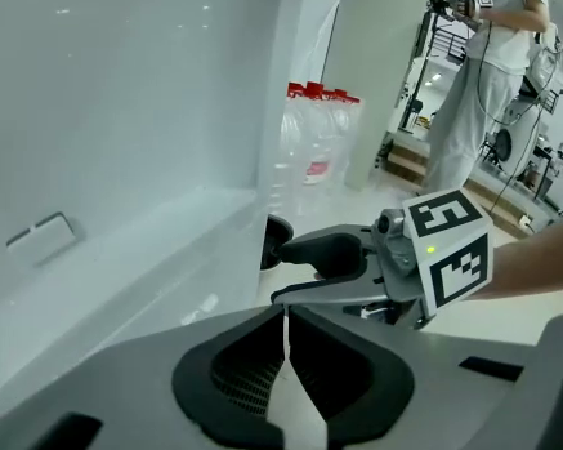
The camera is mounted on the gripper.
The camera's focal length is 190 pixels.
Give me the depth of pixel 286,188. Report lengths in inches.
It's 20.4 in away.
Measure how far pixel 425,263 and pixel 275,310 are from each other. Report lengths in inches.
~4.0 in
Along the viewing direction, how far away is pixel 425,263 (inches)?
Pixel 425,263 sits about 4.4 in away.
how far away is pixel 286,188 from pixel 169,70
Report lengths in inches.
Around 17.9 in.
I want the one farther from the camera, pixel 275,310 or pixel 427,97.
Farther: pixel 427,97
depth of pixel 169,70
Report lengths in inches.
Its depth is about 2.7 in.
Let me know the depth of pixel 138,283. Report lengths in inches.
Its depth is about 3.0 in.
